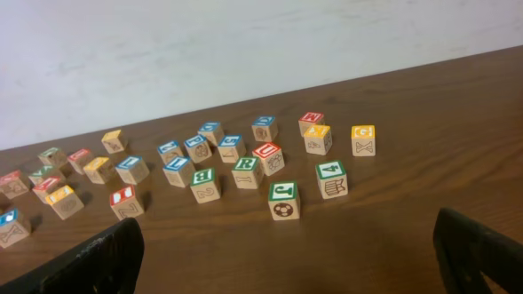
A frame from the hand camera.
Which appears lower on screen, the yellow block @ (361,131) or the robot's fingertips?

The robot's fingertips are lower in the picture.

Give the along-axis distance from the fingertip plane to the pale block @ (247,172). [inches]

Roughly 9.4 inches ahead of the tips.

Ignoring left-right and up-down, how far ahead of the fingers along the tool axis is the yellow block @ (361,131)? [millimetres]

The yellow block @ (361,131) is 281 millimetres ahead.

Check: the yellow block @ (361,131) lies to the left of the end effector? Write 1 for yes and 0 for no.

0

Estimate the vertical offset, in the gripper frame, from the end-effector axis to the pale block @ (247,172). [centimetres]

The gripper should go 12.2 centimetres down.

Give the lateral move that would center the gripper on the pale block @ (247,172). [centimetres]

Around 4.4 centimetres left.

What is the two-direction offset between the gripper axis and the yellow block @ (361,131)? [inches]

Move 4.2 inches right and 3.3 inches down.

